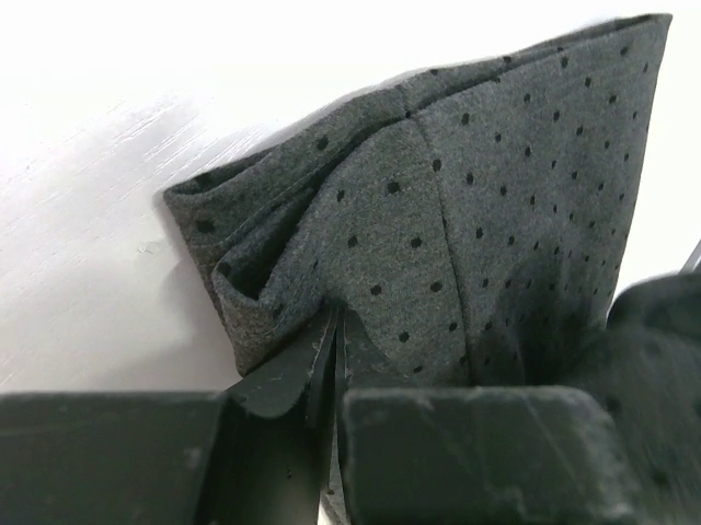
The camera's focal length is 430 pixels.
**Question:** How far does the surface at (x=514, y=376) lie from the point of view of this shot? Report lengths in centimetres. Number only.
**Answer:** 21.7

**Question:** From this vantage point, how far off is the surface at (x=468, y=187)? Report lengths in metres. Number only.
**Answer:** 0.155

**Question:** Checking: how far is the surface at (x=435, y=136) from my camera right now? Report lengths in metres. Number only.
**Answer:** 0.138

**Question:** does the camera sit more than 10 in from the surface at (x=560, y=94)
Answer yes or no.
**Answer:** no

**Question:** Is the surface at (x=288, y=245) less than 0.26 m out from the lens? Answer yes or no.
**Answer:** yes

